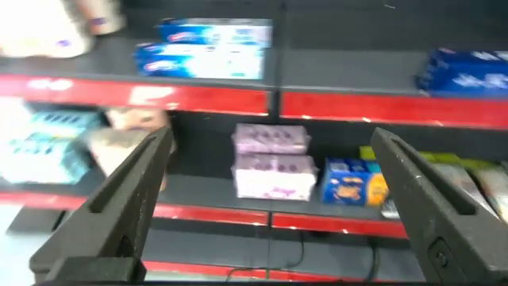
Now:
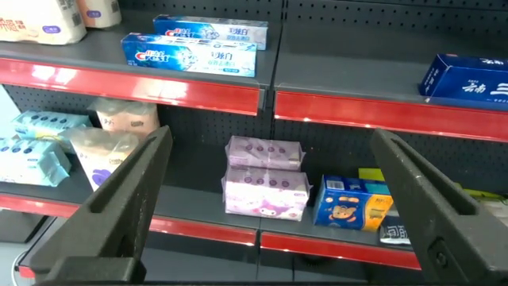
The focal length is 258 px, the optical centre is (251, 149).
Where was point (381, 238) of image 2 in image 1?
[383, 213]
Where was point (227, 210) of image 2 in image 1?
[239, 195]
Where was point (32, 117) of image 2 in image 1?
[46, 117]
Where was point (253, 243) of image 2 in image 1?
[264, 223]
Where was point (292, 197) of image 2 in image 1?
[300, 180]
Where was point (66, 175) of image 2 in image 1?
[85, 172]
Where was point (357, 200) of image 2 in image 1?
[360, 180]
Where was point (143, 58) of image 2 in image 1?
[153, 68]
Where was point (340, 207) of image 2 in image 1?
[344, 187]
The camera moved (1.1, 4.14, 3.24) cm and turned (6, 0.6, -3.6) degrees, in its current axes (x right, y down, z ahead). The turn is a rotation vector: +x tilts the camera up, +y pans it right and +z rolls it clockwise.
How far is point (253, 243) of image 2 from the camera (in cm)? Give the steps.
Match in image 1: (264, 223)
Lens distortion: small
Corrected for the turn = (264, 223) rotated by (-6, -0.6, 3.6) degrees = (256, 254)
Disparity in y = 254 − 243 = 11 px
Pixels from centre = 254 − 149 = 105 px
Depth = (focal length × move down − pixels from centre × move ahead) / disparity = (258 × 4.14 − 105 × 3.24) / 11 = (1068.12 − 340.2) / 11 = 727.92 / 11 = 66.2 cm
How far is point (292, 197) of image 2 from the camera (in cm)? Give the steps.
Match in image 1: (300, 180)
Lens distortion: small
Corrected for the turn = (300, 180) rotated by (-6, -0.6, 3.6) degrees = (295, 211)
Disparity in y = 211 − 197 = 14 px
Pixels from centre = 211 − 149 = 62 px
Depth = (focal length × move down − pixels from centre × move ahead) / disparity = (258 × 4.14 − 62 × 3.24) / 14 = (1068.12 − 200.88) / 14 = 867.24 / 14 = 61.9 cm
